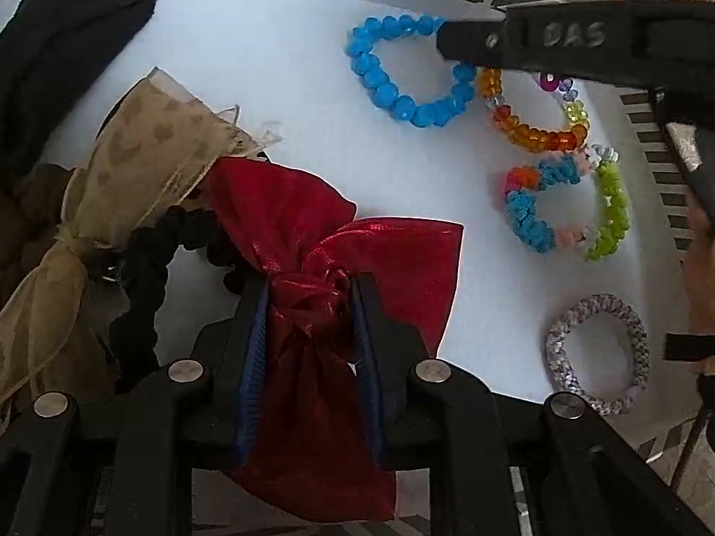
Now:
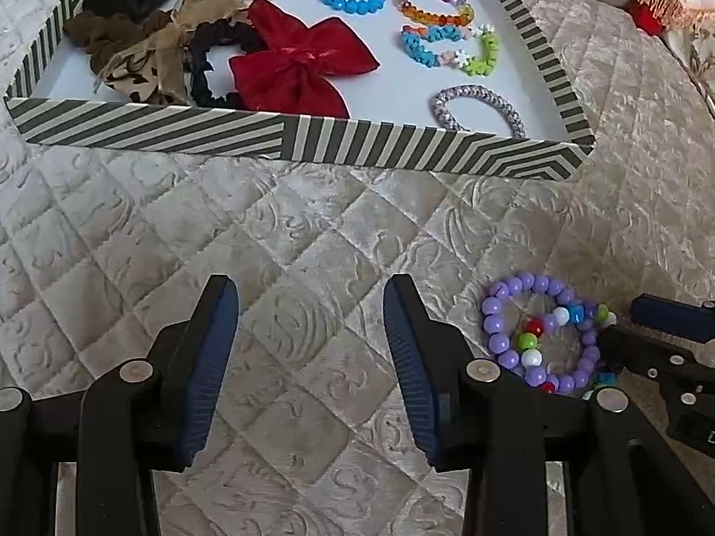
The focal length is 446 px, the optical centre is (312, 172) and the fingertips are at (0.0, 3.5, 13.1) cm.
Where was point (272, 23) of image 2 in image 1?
[271, 216]
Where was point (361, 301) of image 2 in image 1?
out of view
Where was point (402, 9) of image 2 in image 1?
[497, 119]
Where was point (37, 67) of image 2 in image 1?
out of view
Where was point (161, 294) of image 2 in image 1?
out of view
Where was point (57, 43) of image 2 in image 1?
out of view
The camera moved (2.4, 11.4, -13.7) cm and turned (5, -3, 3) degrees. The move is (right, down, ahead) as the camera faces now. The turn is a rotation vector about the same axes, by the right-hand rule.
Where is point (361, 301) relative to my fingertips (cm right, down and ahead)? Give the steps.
Same point in image 1: out of view, so can't triangulate
Estimated depth ≈ 19.1 cm
Right of the camera ≈ 2.2 cm
Down from the camera ≈ 5.7 cm
Offset = (right, down, depth) − fingertips = (2.2, 5.7, 19.1) − (0.0, 3.5, 13.1) = (2.2, 2.2, 6.0) cm
Between the fingers? no
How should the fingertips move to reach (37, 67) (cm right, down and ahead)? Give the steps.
Same point in image 1: out of view, so can't triangulate
Estimated depth ≈ 21.4 cm
Right of the camera ≈ -15.7 cm
Down from the camera ≈ -6.0 cm
Offset = (right, down, depth) − fingertips = (-15.7, -6.0, 21.4) − (0.0, 3.5, 13.1) = (-15.7, -9.5, 8.3) cm
Between the fingers? no
